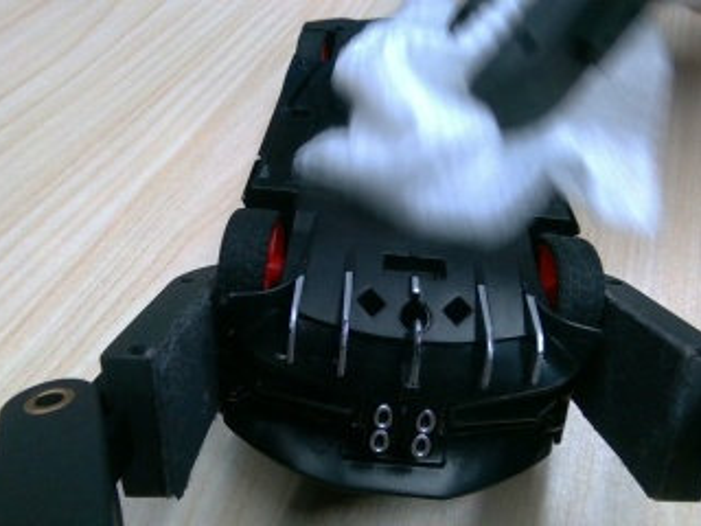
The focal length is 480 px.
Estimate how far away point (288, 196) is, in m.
0.085
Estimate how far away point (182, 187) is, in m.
0.152
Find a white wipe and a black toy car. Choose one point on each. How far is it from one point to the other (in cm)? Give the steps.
White wipe: pixel (458, 178), depth: about 7.9 cm
Black toy car: pixel (406, 342), depth: about 7.1 cm
Difference across the image: about 2.8 cm
Depth difference = 7.9 - 7.1 = 0.8 cm
Straight-line distance = sqrt(difference across the image^2 + depth difference^2) = sqrt(2.8^2 + 0.8^2) = 2.9 cm
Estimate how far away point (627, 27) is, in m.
0.089
